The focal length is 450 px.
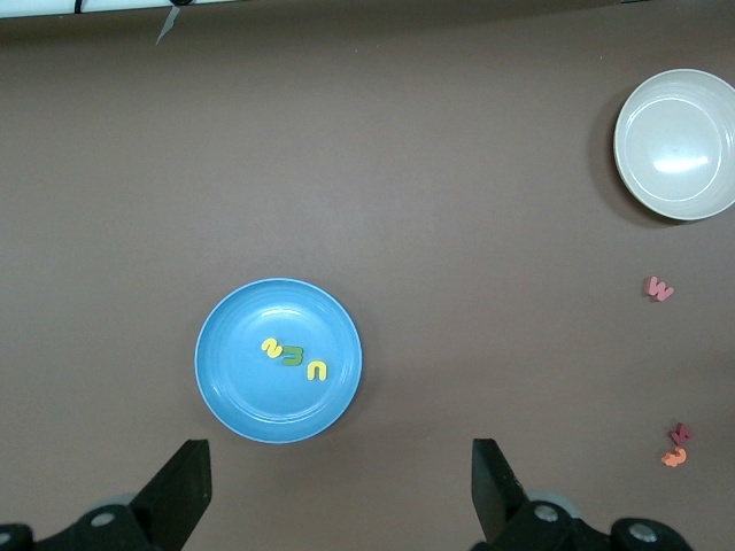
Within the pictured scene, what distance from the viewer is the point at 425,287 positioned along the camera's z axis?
56.9cm

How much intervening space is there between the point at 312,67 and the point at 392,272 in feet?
0.92

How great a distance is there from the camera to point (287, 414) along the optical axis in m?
0.55

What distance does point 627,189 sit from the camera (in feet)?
1.94

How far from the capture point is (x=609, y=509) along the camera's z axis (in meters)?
0.58

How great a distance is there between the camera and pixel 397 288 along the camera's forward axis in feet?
1.86

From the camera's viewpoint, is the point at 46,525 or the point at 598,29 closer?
the point at 46,525

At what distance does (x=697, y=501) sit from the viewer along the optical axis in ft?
1.95

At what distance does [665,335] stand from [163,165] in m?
0.69

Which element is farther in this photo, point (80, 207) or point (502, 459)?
point (80, 207)

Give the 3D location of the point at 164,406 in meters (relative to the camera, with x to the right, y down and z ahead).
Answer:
(-0.254, 0.156, 0.545)

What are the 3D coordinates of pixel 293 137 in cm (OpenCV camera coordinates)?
(-9.8, -18.1, 55.9)

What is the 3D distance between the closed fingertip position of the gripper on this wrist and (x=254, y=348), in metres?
0.41

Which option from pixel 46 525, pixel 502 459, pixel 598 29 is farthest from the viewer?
pixel 598 29

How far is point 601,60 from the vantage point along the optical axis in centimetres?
59.0

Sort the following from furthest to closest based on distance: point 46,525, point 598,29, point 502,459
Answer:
1. point 598,29
2. point 46,525
3. point 502,459

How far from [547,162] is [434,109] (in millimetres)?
163

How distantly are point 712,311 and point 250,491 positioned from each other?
0.65 meters

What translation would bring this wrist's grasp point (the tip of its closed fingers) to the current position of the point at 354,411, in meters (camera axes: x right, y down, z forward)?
(-0.011, 0.103, 0.397)

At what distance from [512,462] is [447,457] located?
0.09m

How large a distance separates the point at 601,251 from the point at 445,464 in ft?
1.13

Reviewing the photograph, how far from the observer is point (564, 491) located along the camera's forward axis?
58.0 centimetres

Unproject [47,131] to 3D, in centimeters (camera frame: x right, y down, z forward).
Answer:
(-39.5, -18.2, 53.8)

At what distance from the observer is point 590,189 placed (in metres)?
0.59

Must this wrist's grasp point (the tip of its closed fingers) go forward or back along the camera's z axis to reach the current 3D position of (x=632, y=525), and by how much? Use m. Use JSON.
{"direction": "back", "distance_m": 0.066}

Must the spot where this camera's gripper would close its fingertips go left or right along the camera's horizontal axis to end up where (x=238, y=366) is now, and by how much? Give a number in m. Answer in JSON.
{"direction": "left", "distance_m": 0.153}
